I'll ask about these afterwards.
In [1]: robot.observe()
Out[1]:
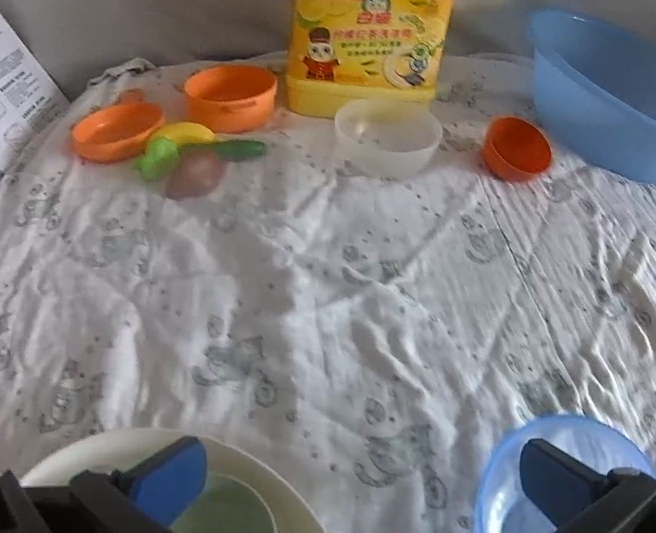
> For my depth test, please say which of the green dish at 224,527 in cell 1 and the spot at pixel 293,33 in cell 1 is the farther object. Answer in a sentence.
Comparing the spot at pixel 293,33 in cell 1 and the green dish at 224,527 in cell 1, the more distant object is the spot at pixel 293,33 in cell 1.
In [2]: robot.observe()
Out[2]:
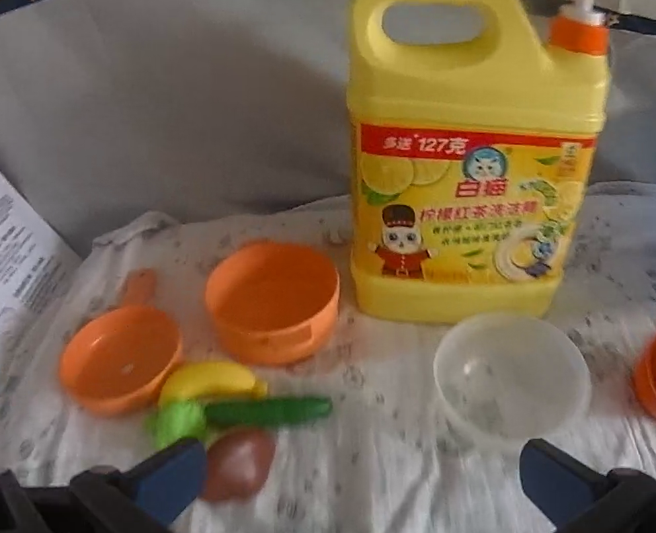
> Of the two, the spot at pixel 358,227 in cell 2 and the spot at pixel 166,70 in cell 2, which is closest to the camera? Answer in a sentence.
Of the spot at pixel 358,227 in cell 2 and the spot at pixel 166,70 in cell 2, nearest the camera position is the spot at pixel 358,227 in cell 2.
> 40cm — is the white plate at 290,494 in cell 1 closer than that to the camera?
Yes.
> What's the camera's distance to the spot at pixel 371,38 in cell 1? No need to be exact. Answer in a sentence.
The estimated depth of the spot at pixel 371,38 in cell 1 from the camera is 43cm.
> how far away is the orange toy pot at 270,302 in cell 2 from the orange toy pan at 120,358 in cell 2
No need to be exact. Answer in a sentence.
The estimated distance from the orange toy pot at 270,302 in cell 2 to the orange toy pan at 120,358 in cell 2 is 12cm.
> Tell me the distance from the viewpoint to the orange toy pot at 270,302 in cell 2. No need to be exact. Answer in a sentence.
The orange toy pot at 270,302 in cell 2 lies at roughly 36cm from the camera.
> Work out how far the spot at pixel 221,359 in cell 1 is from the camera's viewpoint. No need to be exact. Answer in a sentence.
The camera is separated from the spot at pixel 221,359 in cell 1 by 28cm.
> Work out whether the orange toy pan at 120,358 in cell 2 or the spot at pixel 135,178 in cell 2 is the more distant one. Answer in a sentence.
Of the orange toy pan at 120,358 in cell 2 and the spot at pixel 135,178 in cell 2, the one with the larger depth is the spot at pixel 135,178 in cell 2.
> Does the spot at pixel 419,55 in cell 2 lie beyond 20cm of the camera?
Yes.
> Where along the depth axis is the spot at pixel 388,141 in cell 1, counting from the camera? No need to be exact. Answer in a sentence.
As far as I can tell, the spot at pixel 388,141 in cell 1 is 45cm from the camera.
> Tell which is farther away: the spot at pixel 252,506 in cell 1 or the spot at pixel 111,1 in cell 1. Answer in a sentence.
From the camera's viewpoint, the farther of the spot at pixel 252,506 in cell 1 and the spot at pixel 111,1 in cell 1 is the spot at pixel 111,1 in cell 1.
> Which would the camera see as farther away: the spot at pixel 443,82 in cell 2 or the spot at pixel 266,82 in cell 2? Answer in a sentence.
Between the spot at pixel 443,82 in cell 2 and the spot at pixel 266,82 in cell 2, the one lying at greater depth is the spot at pixel 266,82 in cell 2.
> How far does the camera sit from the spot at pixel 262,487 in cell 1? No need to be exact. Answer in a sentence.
From where the picture was taken, the spot at pixel 262,487 in cell 1 is about 21cm away.
